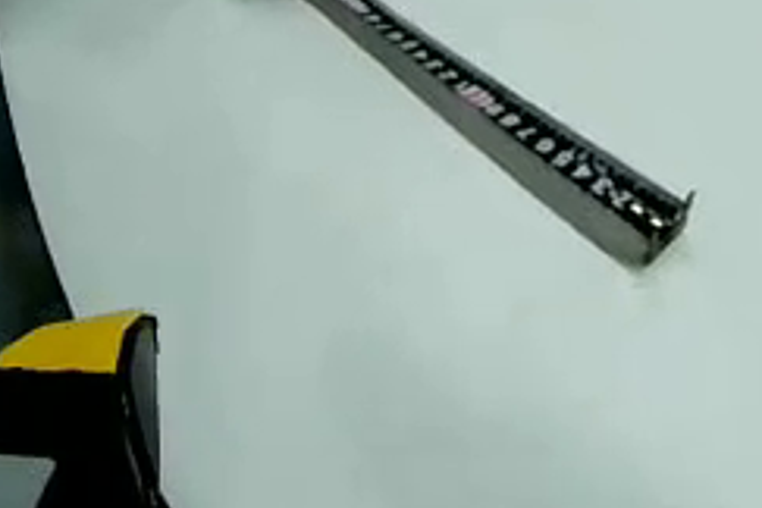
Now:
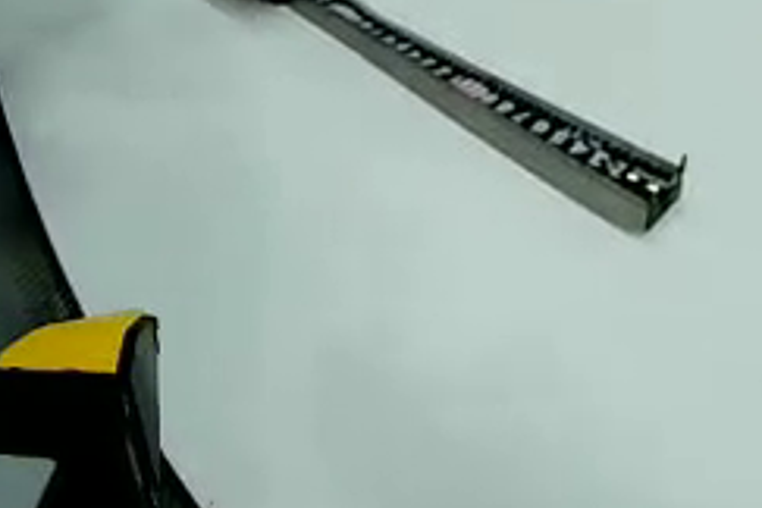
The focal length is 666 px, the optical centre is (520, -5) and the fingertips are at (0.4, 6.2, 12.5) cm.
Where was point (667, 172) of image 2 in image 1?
[672, 207]
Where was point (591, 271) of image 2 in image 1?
[589, 303]
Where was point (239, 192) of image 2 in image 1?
[234, 191]
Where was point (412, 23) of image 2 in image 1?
[419, 20]
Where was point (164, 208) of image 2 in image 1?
[158, 204]
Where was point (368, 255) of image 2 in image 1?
[359, 268]
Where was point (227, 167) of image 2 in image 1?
[223, 163]
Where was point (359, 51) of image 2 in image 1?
[364, 46]
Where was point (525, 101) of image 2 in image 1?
[531, 116]
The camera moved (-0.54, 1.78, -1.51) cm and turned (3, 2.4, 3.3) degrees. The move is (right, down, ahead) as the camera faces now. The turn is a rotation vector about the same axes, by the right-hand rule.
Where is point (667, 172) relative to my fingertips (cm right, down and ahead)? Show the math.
Same point in image 1: (672, 207)
Lens distortion: small
With the camera's turn undone = (672, 207) rotated by (-3, -2.4, -3.3) degrees = (658, 235)
Shift in y = 235 − 172 = 63 px
Pixels from centre = 235 − (-5) = 240 px
Depth = (focal length × move down − pixels from centre × move ahead) ÷ shift = (666 × 1.78 − 240 × (-1.51)) ÷ 63 = (1185.48 − (-362.4)) ÷ 63 = 1547.88 ÷ 63 = 24.6 cm
Right of the camera ≈ 5.7 cm
Down from the camera ≈ 6.8 cm
Offset = (right, down, depth) − fingertips = (5.7, 6.8, 24.6) − (0.4, 6.2, 12.5) = (5.3, 0.6, 12.1) cm
Between the fingers? no
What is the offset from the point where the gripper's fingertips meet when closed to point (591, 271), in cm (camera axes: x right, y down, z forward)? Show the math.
Same point in image 1: (589, 303)
Lens distortion: too large to triangulate
Estimated depth ≈ 21.6 cm
Right of the camera ≈ 2.4 cm
Down from the camera ≈ 9.5 cm
Offset = (right, down, depth) − fingertips = (2.4, 9.5, 21.6) − (0.4, 6.2, 12.5) = (2.0, 3.3, 9.1) cm
Between the fingers? no
